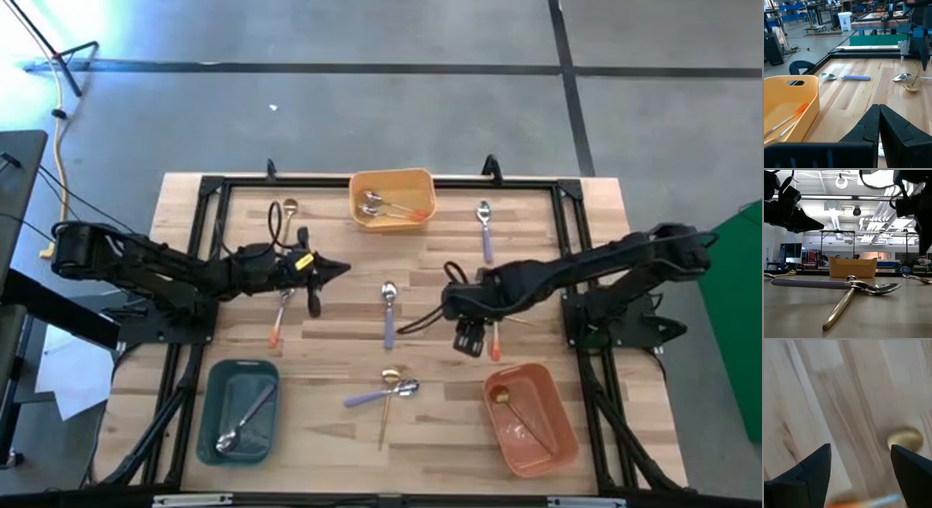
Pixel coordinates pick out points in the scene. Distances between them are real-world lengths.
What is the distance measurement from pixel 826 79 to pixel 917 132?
464mm

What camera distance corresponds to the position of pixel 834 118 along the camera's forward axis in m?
0.340

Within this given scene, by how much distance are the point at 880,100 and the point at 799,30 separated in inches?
229.54

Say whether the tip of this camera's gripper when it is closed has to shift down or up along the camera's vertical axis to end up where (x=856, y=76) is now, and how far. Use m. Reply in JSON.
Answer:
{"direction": "up", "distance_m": 0.044}

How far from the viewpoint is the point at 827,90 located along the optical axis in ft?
1.478

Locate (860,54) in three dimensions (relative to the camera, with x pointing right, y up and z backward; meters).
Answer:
(0.056, 0.124, -0.646)

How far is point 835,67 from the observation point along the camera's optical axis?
59.6 centimetres

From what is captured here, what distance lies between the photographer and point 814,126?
32.9 cm

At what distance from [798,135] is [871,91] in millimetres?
219

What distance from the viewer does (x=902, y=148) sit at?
57mm

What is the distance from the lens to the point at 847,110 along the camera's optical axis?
1.173 feet

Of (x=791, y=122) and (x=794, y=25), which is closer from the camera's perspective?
(x=791, y=122)

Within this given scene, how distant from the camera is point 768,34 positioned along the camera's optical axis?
3.447m

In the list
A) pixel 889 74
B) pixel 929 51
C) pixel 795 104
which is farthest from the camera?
pixel 929 51

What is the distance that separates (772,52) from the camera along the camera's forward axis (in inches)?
134.23

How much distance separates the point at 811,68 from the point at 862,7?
16.230 feet

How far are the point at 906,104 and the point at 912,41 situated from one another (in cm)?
33.2

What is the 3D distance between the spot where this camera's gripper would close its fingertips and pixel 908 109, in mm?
249

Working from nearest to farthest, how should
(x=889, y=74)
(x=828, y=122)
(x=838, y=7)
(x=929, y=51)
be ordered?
(x=828, y=122) < (x=889, y=74) < (x=929, y=51) < (x=838, y=7)

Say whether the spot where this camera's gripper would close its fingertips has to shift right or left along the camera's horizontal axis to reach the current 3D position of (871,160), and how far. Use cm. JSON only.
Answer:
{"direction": "left", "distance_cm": 1.8}

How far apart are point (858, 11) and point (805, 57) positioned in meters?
2.651

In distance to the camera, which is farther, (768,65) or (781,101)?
(768,65)

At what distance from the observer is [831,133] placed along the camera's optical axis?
303mm

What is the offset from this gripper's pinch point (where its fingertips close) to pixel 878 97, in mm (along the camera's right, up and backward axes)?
(56, -16, -276)

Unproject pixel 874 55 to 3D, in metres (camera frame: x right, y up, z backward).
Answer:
(0.112, 0.118, -0.627)

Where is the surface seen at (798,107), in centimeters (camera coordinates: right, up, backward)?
(-11.8, -5.9, -38.2)
